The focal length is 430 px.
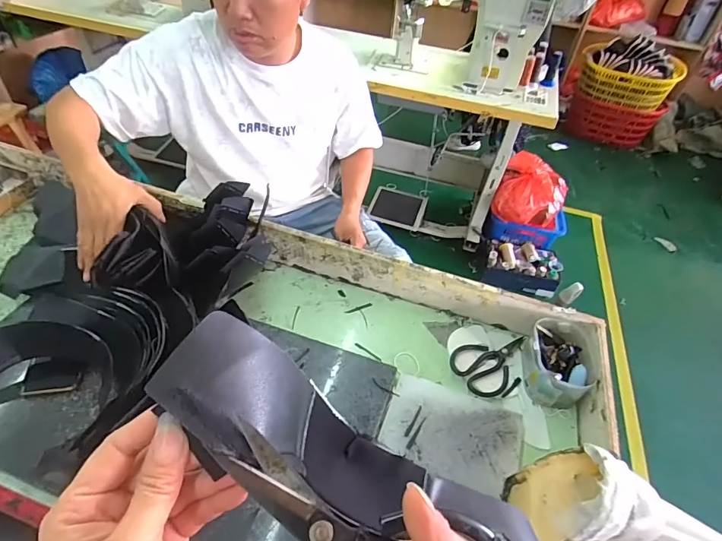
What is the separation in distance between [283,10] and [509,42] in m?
0.97

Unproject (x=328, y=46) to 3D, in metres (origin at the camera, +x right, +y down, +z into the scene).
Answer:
(-0.072, -0.498, 0.952)

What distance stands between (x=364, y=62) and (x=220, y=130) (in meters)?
0.95

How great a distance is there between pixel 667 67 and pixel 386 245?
2.15 metres

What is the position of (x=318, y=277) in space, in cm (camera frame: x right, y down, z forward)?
(-8.7, 1.5, 86.7)

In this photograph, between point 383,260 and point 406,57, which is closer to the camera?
point 383,260

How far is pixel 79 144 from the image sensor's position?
73.9cm

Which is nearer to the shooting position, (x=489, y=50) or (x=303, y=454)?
(x=303, y=454)

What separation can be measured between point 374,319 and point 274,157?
19.72 inches

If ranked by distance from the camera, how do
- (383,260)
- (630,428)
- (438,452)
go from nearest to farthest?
(438,452) → (383,260) → (630,428)

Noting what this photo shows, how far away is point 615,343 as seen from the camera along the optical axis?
1.70 metres

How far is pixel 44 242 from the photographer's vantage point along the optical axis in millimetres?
775

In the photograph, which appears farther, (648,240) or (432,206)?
(432,206)

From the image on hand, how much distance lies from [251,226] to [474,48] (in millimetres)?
1148

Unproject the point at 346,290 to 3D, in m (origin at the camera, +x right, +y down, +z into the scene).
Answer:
(-0.028, 0.040, 0.847)

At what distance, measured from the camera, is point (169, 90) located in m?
0.89

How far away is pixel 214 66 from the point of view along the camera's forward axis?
0.89 metres

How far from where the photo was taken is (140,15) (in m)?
1.85

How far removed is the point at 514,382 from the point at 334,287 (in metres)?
0.37

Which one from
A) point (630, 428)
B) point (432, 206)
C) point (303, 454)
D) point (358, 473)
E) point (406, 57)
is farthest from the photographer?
point (432, 206)

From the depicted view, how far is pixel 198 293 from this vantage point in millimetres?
687

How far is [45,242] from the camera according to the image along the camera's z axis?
2.544 feet

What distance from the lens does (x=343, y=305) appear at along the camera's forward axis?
81.7 centimetres
